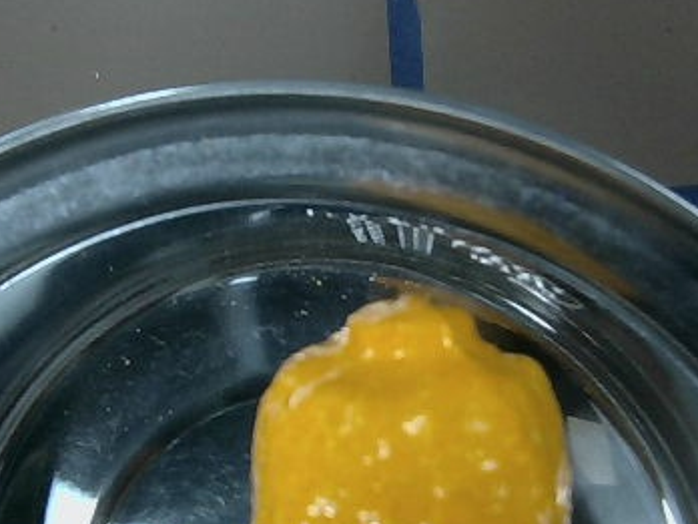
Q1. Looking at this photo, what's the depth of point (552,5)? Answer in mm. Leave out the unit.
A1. 289

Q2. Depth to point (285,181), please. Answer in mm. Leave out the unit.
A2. 170

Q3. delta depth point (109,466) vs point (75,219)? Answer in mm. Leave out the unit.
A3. 75

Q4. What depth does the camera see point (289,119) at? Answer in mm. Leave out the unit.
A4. 165

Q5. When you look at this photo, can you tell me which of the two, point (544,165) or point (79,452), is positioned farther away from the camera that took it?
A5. point (79,452)

